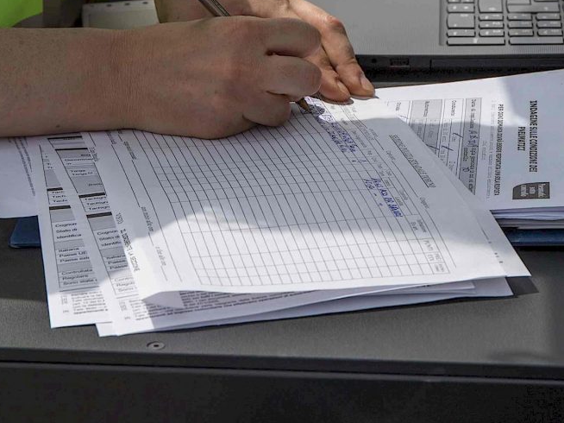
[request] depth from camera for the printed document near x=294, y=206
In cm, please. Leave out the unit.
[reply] 111.4
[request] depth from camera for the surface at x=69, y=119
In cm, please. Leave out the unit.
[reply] 118.7
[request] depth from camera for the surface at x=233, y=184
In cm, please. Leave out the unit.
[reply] 113.6
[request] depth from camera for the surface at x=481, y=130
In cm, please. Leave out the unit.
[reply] 120.1
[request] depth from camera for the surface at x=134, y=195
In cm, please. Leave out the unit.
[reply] 112.5
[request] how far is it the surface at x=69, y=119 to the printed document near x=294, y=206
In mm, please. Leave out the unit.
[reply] 162
